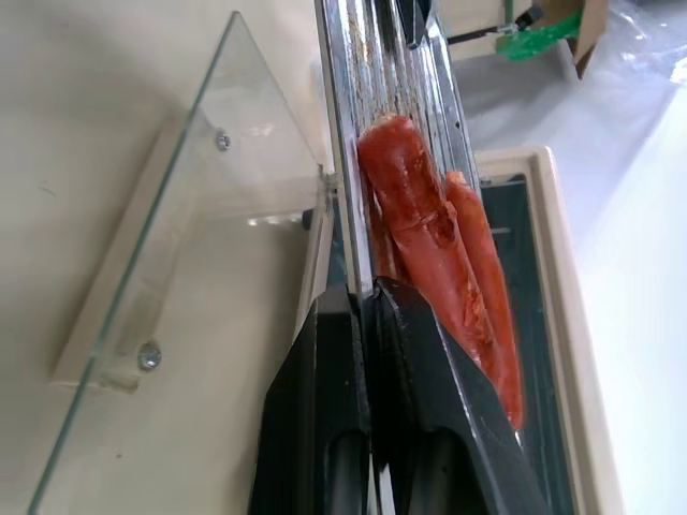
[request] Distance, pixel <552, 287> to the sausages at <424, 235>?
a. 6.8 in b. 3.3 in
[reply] a
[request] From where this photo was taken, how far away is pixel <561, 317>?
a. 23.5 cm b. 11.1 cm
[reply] a
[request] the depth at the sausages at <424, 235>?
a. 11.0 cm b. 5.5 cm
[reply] a
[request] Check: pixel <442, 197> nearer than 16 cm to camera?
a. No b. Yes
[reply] b
